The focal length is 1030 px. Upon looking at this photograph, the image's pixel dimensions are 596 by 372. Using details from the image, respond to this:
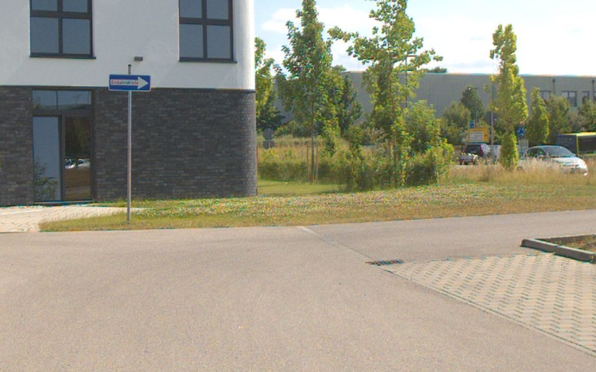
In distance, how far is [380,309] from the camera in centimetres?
1012

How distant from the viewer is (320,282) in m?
12.1

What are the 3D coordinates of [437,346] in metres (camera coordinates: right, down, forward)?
(1.08, 1.20, 8.24)

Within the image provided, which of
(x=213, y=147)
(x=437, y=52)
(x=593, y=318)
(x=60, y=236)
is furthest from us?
(x=437, y=52)

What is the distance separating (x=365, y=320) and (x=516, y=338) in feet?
4.57

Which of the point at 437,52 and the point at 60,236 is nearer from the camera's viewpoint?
the point at 60,236

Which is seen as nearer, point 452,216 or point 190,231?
point 190,231

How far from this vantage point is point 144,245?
15857 mm

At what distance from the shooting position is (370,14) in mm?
31662

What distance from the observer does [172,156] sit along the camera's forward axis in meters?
27.5

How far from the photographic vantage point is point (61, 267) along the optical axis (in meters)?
13.2

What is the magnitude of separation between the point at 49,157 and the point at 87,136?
1135 millimetres

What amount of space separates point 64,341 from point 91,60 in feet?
62.2

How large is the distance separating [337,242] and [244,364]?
9.49 meters

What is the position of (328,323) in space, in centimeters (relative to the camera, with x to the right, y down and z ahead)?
(27, 115, 919)

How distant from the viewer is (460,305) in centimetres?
1053

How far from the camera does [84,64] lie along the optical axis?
26.2 meters

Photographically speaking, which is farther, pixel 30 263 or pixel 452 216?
pixel 452 216

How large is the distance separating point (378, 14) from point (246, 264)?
19.1 meters

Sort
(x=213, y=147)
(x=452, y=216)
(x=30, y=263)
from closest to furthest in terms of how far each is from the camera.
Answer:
1. (x=30, y=263)
2. (x=452, y=216)
3. (x=213, y=147)

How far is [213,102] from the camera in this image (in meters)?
28.1

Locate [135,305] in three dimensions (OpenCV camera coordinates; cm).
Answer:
(-160, 113, 1012)

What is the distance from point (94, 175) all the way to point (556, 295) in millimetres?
17448
